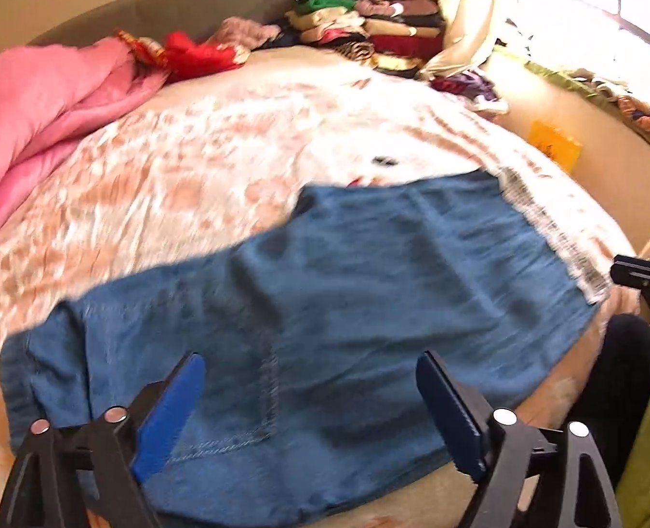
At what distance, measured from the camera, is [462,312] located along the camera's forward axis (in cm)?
19.3

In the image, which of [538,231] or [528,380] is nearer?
[528,380]

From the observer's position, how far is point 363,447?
0.140 meters

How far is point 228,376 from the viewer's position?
154 mm

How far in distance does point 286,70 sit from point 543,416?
40.60 inches

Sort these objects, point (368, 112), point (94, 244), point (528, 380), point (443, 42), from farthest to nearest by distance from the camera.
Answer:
1. point (443, 42)
2. point (368, 112)
3. point (94, 244)
4. point (528, 380)

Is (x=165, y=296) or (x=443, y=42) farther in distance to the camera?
(x=443, y=42)

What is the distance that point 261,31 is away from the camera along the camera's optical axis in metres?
1.265

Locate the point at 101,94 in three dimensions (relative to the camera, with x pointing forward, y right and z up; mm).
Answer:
(505, -562, 451)

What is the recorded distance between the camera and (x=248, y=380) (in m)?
0.156

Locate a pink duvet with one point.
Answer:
(10, 130)

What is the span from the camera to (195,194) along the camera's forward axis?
0.282 metres

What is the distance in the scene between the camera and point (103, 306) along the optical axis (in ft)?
0.471

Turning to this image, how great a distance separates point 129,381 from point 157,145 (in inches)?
14.58

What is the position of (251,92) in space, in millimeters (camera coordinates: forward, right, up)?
(541, -149, 367)

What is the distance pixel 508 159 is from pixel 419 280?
343mm

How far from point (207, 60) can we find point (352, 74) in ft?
1.607

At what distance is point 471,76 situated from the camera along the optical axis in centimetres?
125.8
